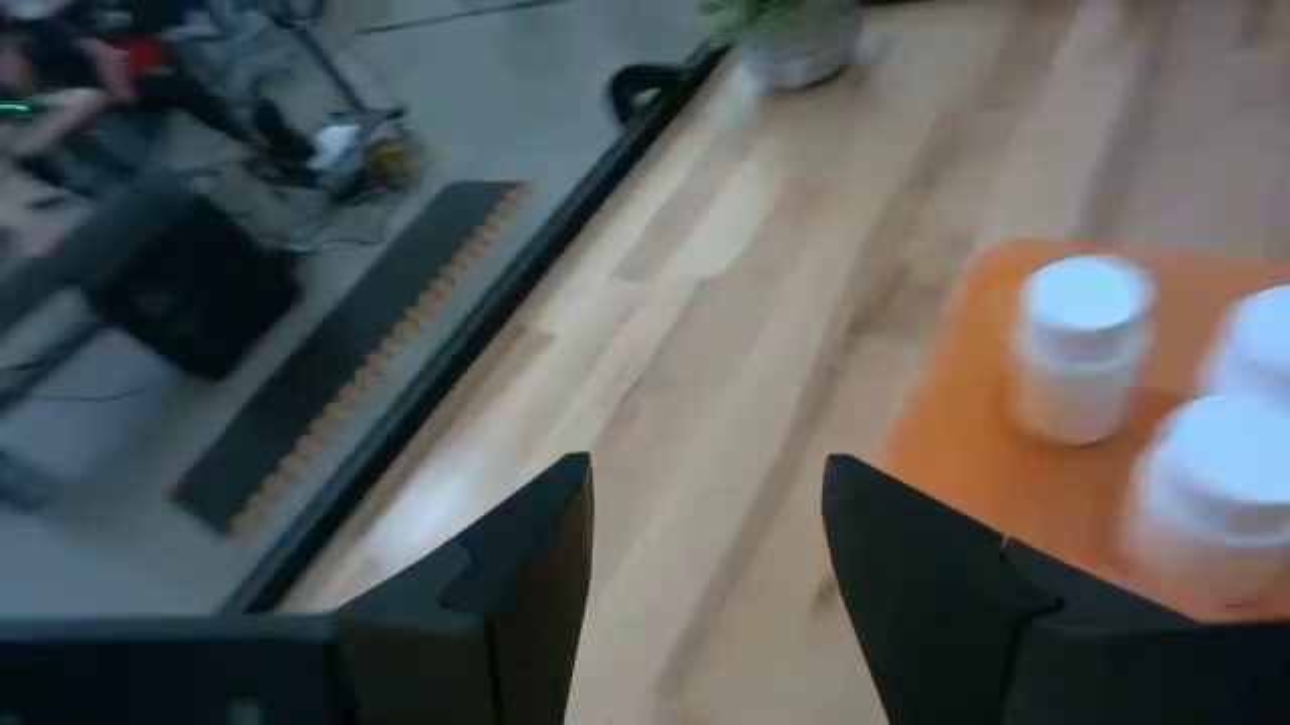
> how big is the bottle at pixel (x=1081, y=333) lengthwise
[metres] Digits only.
0.079
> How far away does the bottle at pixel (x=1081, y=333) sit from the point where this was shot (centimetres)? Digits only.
23.9
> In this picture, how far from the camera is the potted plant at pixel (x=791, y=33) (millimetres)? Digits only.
494
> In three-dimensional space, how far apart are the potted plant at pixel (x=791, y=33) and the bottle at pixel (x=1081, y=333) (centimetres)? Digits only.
35.6
